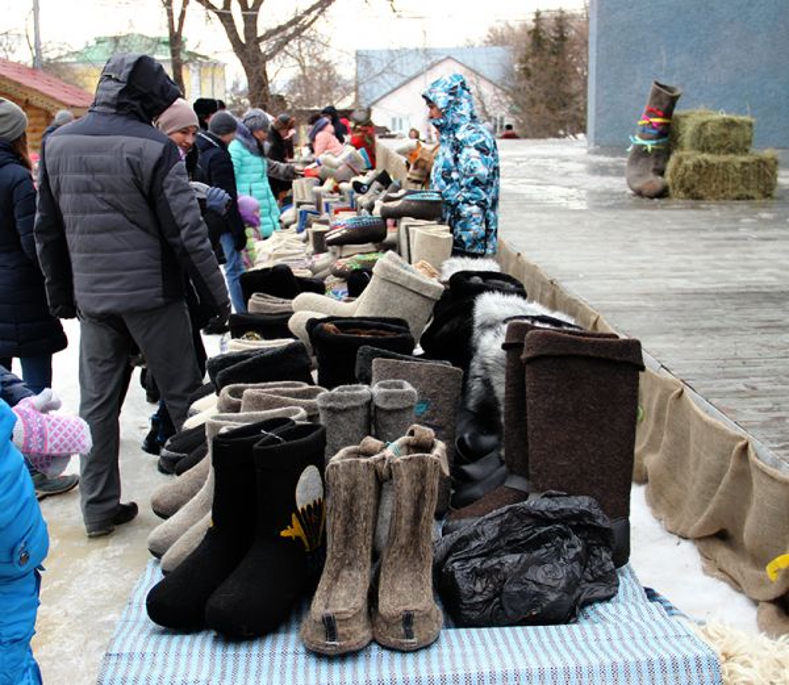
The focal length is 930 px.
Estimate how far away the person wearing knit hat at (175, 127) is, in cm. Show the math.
Edge pixels: (164, 111), (193, 145)
Physical size ≈ 20.6 cm
Apparent size = √((193 - 164)² + (145 - 111)²) = 45 px
Depth = focal length · physical size / apparent size = 930 · 20.6 / 45 = 425.7 cm
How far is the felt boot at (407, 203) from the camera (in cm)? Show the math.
Edge pixels: (381, 203), (443, 206)
Physical size ≈ 32.7 cm
Apparent size = √((443 - 381)² + (206 - 203)²) = 62 px
Depth = focal length · physical size / apparent size = 930 · 32.7 / 62 = 490.5 cm
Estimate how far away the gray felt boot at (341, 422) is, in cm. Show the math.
Edge pixels: (327, 390), (327, 461)
Physical size ≈ 16.3 cm
Apparent size = 461 - 390 = 71 px
Depth = focal length · physical size / apparent size = 930 · 16.3 / 71 = 213.5 cm
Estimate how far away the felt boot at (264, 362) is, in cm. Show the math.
Edge pixels: (217, 375), (312, 369)
Physical size ≈ 27.1 cm
Apparent size = √((312 - 217)² + (375 - 369)²) = 95 px
Depth = focal length · physical size / apparent size = 930 · 27.1 / 95 = 265.3 cm
